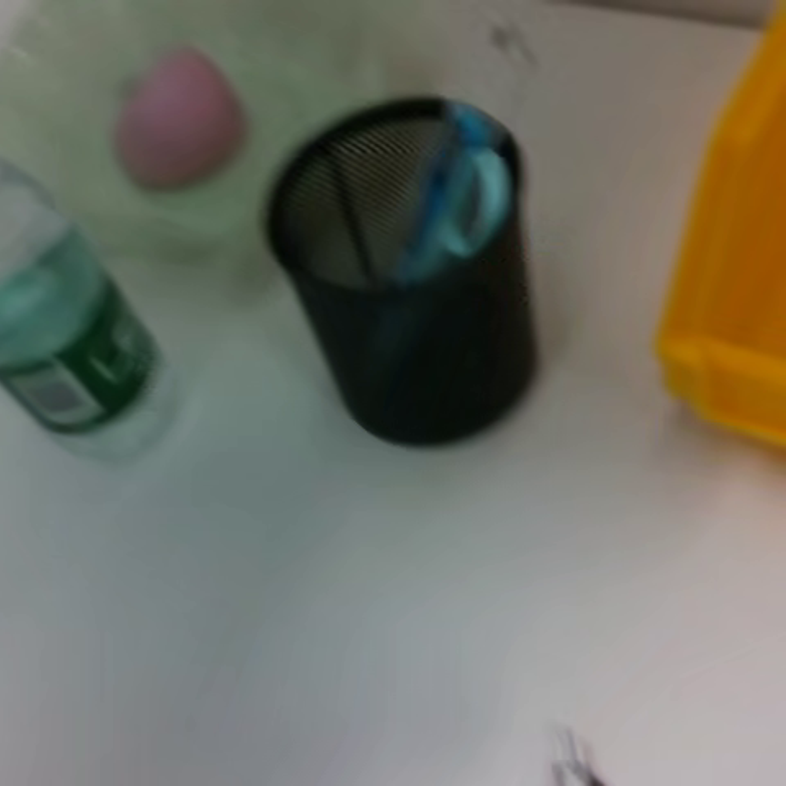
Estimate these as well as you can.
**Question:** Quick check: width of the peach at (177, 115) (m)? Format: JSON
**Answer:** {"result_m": 0.065}

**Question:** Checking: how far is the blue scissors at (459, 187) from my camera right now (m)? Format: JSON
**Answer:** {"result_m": 0.321}

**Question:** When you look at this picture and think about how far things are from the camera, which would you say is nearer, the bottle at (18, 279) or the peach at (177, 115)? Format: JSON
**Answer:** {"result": "bottle"}

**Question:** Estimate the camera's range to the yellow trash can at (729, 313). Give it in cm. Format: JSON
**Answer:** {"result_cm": 33.3}

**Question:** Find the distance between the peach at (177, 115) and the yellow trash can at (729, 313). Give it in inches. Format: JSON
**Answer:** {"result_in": 9.9}

